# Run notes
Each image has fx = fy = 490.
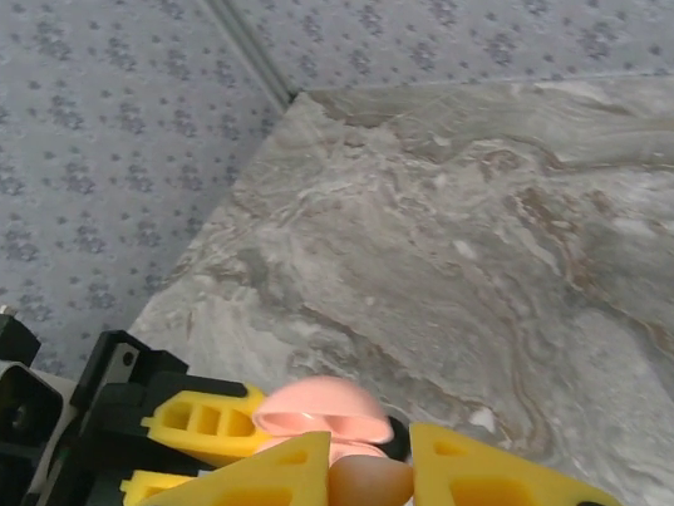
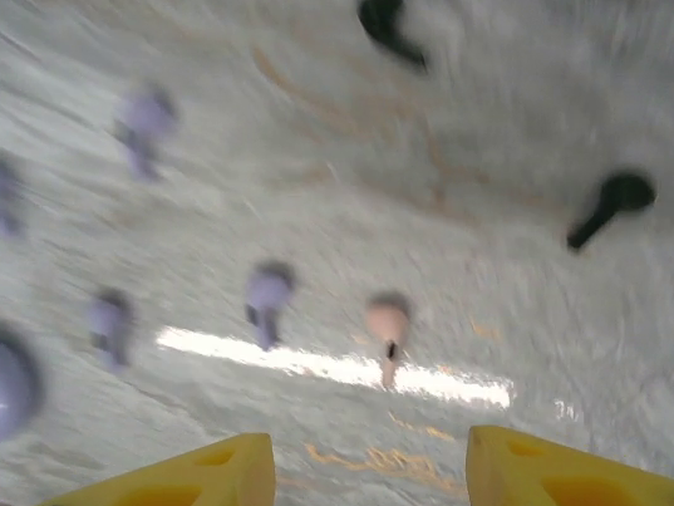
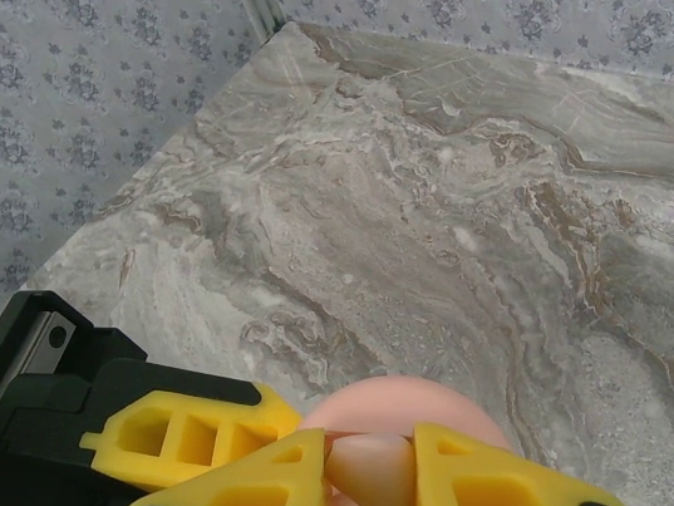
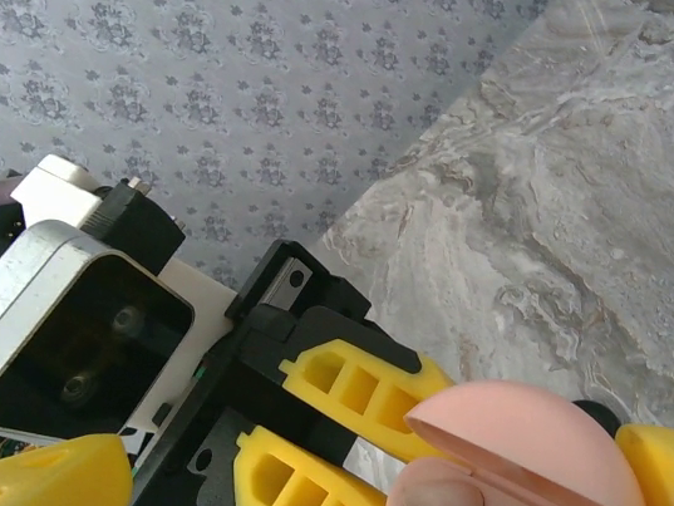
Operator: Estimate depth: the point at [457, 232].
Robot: 0.544 metres
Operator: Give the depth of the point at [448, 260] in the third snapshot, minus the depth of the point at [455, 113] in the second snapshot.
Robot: 0.268 metres
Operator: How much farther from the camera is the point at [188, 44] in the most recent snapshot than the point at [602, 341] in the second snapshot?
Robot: 0.436 metres
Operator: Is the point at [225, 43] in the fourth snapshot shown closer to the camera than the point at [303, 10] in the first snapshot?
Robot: yes
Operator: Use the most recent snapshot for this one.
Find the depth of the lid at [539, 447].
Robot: 0.080 metres
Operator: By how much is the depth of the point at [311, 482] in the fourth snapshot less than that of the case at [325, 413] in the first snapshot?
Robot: 0.036 metres
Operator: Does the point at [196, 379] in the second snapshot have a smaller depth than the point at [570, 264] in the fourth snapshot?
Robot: yes
